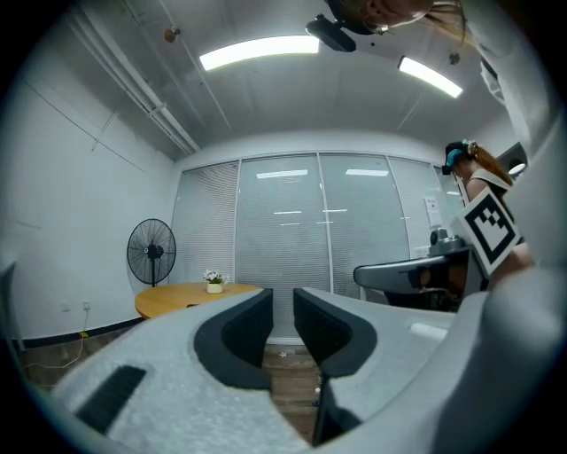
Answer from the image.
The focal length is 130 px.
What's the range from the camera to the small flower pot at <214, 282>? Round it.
Roughly 1.0 m.
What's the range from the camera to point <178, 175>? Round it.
Roughly 1.9 m.
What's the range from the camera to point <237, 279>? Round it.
Roughly 1.5 m.
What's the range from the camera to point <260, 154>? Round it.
Roughly 1.8 m.
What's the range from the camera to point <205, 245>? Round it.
Roughly 1.6 m.
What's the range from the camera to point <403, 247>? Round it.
Roughly 1.4 m.
